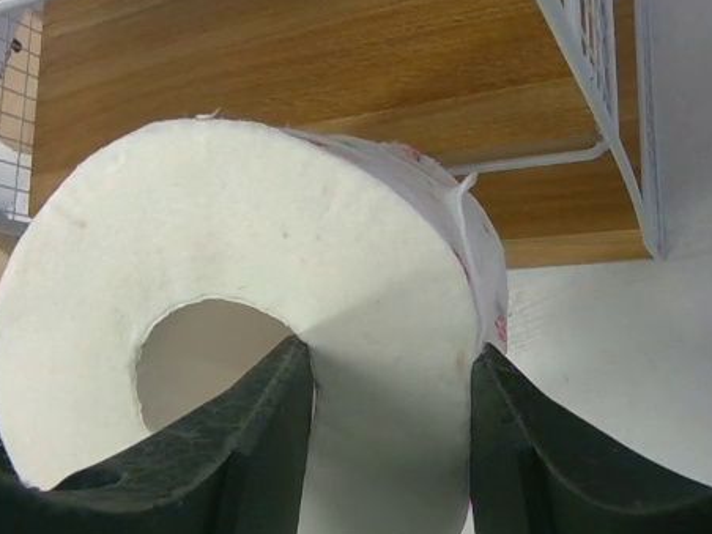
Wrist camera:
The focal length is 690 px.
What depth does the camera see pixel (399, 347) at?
Estimated at 13.2 cm.

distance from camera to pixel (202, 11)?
Its depth is about 32.1 cm.

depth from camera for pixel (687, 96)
Roughly 44.6 cm from the viewpoint.

